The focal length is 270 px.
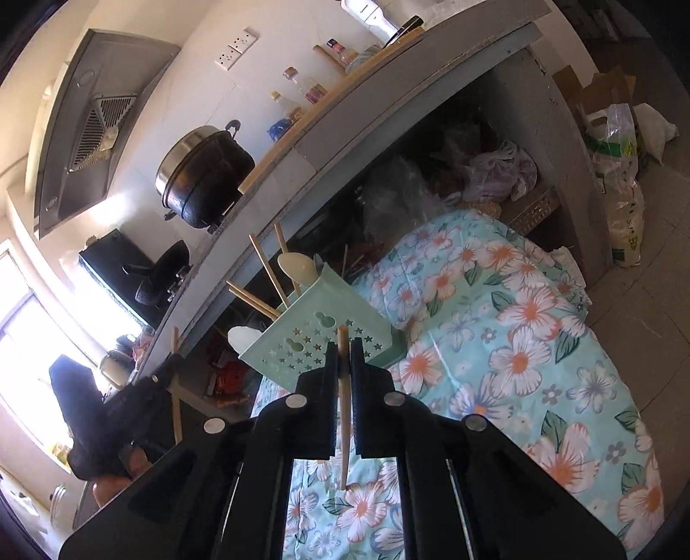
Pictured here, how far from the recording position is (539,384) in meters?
0.165

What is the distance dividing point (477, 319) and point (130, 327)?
1.791 metres

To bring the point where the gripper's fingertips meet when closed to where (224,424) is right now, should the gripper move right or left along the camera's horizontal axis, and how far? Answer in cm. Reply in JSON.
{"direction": "left", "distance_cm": 3.5}

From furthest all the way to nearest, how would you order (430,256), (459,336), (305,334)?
(430,256)
(305,334)
(459,336)

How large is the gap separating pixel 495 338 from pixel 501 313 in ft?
0.098

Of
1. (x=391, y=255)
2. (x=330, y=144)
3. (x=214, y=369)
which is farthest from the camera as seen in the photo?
(x=214, y=369)

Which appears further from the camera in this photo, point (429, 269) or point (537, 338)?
point (429, 269)

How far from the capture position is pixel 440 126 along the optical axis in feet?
1.855

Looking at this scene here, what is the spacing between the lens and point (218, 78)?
69.6cm

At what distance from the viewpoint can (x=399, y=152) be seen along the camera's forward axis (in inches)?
22.85

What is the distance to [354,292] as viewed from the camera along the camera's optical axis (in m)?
0.324

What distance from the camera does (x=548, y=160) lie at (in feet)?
1.246

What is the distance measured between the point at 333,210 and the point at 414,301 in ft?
1.954

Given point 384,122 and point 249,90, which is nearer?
point 384,122

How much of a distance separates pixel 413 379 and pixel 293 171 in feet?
1.108

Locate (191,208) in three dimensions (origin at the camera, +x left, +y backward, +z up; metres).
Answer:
(0.394, -0.596, 0.199)

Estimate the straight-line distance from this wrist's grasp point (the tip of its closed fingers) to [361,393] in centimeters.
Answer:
4.7

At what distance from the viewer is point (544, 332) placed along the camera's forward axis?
0.624 ft

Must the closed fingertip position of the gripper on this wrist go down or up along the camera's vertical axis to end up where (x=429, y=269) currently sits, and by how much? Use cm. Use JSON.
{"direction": "up", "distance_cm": 5.9}

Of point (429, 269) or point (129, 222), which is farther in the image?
point (129, 222)

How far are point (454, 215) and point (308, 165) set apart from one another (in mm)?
272

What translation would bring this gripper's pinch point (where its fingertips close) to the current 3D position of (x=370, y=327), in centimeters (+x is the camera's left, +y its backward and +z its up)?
(-3.2, -17.3, -1.3)

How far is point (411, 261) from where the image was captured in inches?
17.31

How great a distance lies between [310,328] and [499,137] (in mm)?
608

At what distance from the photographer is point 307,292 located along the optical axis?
0.925ft

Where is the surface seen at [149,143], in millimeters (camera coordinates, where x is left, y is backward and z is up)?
(860, -824, 630)

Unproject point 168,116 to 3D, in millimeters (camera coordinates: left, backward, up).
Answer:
(728, -768, 705)
